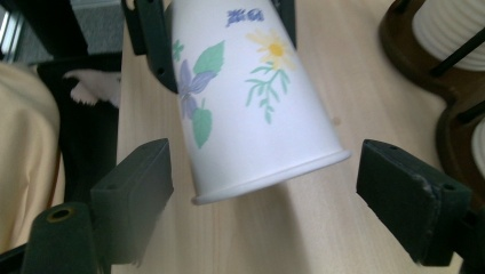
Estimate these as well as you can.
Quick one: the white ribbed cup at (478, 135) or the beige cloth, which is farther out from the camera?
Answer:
the beige cloth
